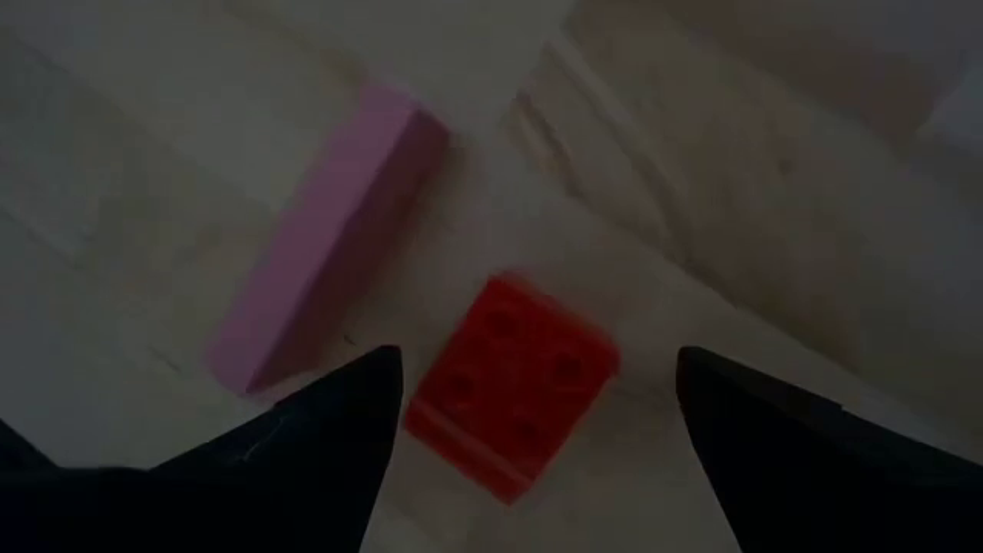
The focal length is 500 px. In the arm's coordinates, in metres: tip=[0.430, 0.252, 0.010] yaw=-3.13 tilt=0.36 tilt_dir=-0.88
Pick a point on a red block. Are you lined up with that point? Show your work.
Red block: pixel (515, 384)
Going straight down, the gripper lands at: (544, 363)
Offset right in the image ≈ -0.006 m
Offset up in the image ≈ -0.004 m
Image right, in the arm's axes = (cos(yaw), sin(yaw)) = (cos(-3.13), sin(-3.13)) = (-1.000, -0.012)
Image up, in the arm's axes = (-sin(yaw), cos(yaw)) = (0.012, -1.000)
Move = offset right · image right + offset up · image up = -0.006 · (-1.000, -0.012) + (-0.004) · (0.012, -1.000) = (0.006, 0.004) m
Goal = tip + move = (0.430, 0.252) + (0.006, 0.004) = (0.436, 0.256) m
Distance to move = √(0.006² + 0.004²) = 0.007 m
Lined up (within 0.02 m)? 0.007 < 0.02, so yes
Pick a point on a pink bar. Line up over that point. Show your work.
Pink bar: pixel (326, 254)
Going straight down, the gripper lands at: (544, 363)
Offset right in the image ≈ -0.047 m
Offset up in the image ≈ 0.025 m
Image right, in the arm's axes = (cos(yaw), sin(yaw)) = (cos(-3.13), sin(-3.13)) = (-1.000, -0.012)
Image up, in the arm's axes = (-sin(yaw), cos(yaw)) = (0.012, -1.000)
Move = offset right · image right + offset up · image up = -0.047 · (-1.000, -0.012) + 0.025 · (0.012, -1.000) = (0.047, -0.024) m
Goal = tip + move = (0.430, 0.252) + (0.047, -0.024) = (0.477, 0.228) m
Distance to move = √(0.047² + (-0.024)²) = 0.053 m
Lined up before moving (within 0.02 m)? 0.053 ≥ 0.02, so no
